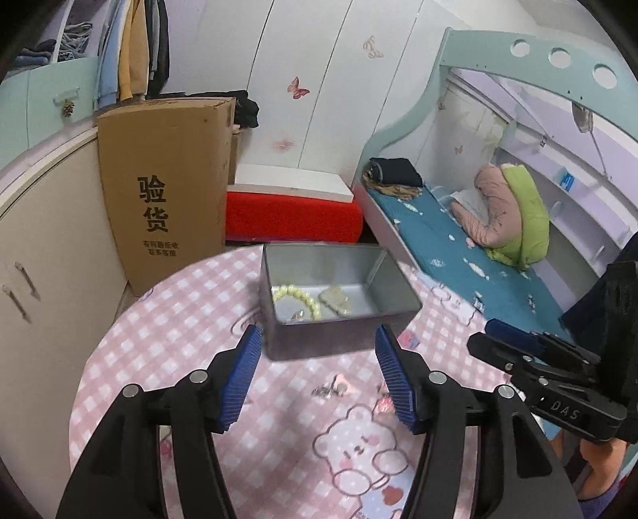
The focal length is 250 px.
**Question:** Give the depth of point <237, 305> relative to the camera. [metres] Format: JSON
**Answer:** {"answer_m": 0.258}

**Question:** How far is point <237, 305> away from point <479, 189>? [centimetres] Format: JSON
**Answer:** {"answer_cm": 166.7}

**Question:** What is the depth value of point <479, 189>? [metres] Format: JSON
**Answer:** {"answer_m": 1.329}

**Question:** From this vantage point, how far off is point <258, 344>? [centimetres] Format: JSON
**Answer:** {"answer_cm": 11.3}

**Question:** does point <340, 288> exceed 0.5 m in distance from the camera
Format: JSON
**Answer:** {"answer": false}

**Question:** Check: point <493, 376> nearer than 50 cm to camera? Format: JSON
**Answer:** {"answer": true}

